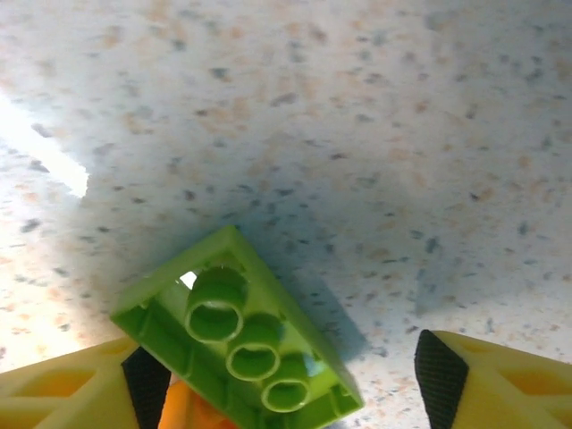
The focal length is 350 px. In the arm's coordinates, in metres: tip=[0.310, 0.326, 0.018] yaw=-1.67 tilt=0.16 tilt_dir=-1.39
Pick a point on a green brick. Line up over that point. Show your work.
Green brick: pixel (241, 343)
Spot straight below the gripper: (292, 348)
Error right in the picture ≈ -0.013 m
Error up in the picture ≈ 0.009 m
Picture right, in the arm's axes = (cos(yaw), sin(yaw)) = (cos(-1.67), sin(-1.67)) = (-0.099, -0.995)
Picture up, in the arm's axes = (-sin(yaw), cos(yaw)) = (0.995, -0.099)
Move = error right × picture right + error up × picture up = -0.013 × (-0.099, -0.995) + 0.009 × (0.995, -0.099) = (0.010, 0.012) m
Target = tip + move = (0.310, 0.326) + (0.010, 0.012) = (0.320, 0.338) m
Length of the move = √(0.010² + 0.012²) = 0.016 m
Lined up to begin with (within 0.02 m)? 0.016 < 0.02, so yes
